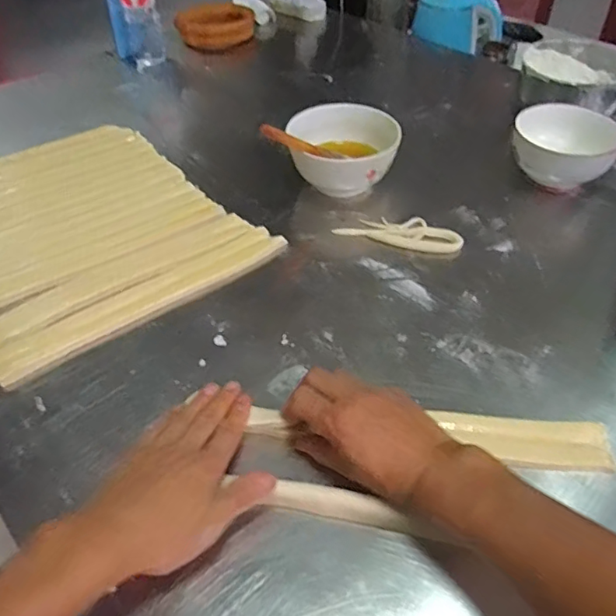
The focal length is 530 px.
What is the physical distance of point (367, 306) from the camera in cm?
59.9

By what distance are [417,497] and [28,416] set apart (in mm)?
363

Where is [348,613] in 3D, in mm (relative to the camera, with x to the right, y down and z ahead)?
(30, 221, 387)

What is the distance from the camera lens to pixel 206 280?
63.2 centimetres

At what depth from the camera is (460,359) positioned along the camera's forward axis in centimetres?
54.4

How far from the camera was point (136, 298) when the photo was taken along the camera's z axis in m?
0.609

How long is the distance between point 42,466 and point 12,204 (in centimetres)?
41.4

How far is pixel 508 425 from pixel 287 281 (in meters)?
0.288

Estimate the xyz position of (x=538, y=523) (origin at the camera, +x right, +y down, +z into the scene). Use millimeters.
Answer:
(136, 127, 316)

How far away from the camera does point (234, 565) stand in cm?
40.9

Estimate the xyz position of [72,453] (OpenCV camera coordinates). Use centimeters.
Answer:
(-21.2, 13.1, 48.2)

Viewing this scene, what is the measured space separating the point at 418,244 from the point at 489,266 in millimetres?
88

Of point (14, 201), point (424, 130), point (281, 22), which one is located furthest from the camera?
point (281, 22)

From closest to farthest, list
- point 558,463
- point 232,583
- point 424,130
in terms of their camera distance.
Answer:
point 232,583 < point 558,463 < point 424,130

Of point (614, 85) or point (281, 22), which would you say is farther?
point (281, 22)

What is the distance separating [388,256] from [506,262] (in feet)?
0.468

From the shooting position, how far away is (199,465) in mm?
410

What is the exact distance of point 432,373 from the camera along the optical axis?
0.532 metres

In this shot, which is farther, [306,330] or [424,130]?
[424,130]

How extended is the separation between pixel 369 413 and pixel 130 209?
48.4cm

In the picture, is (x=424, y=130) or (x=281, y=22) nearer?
(x=424, y=130)

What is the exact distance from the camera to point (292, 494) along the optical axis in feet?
1.415

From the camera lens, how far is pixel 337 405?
415 mm
